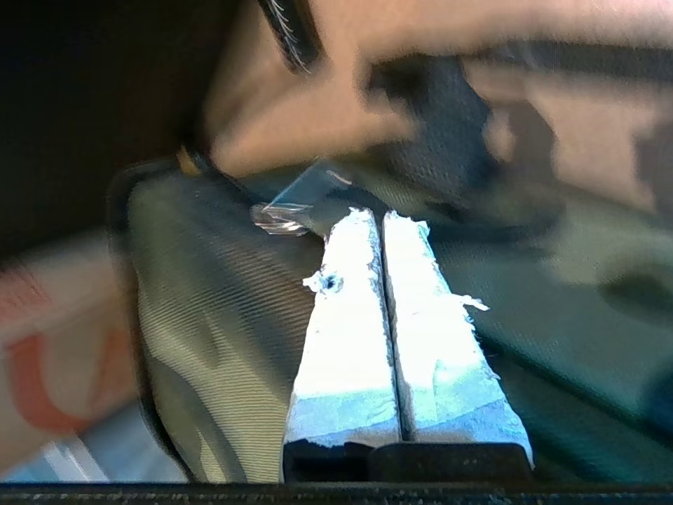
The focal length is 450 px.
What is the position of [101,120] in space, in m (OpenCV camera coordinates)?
(-0.141, -0.079, 0.270)

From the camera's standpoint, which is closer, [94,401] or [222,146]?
[222,146]

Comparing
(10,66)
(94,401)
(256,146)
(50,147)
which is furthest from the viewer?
(94,401)

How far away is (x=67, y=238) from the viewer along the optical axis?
0.345m

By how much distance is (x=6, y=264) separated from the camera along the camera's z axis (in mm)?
319

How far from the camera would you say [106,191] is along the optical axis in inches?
13.01

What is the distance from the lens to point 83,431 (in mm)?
563

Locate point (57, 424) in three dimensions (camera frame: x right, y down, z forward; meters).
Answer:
(-0.297, 0.183, 0.477)

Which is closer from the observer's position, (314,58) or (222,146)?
(314,58)

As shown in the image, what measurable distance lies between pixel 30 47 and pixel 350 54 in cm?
15.7

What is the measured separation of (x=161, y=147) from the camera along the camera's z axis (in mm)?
332

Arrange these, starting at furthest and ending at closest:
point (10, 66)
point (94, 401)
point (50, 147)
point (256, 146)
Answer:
point (94, 401)
point (256, 146)
point (50, 147)
point (10, 66)

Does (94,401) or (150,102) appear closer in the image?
(150,102)

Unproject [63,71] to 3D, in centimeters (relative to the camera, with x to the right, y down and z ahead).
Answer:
(-13.7, -9.1, 22.6)

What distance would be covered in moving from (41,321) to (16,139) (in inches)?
5.44

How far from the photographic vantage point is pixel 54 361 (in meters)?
0.354

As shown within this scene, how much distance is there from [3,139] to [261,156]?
0.153m

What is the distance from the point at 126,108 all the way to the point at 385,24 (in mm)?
163

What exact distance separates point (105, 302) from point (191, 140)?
0.142 m

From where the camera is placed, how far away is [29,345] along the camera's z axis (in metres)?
0.311

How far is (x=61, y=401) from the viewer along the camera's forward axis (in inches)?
16.93

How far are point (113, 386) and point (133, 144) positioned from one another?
12.58 inches

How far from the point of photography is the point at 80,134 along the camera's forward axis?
268 mm
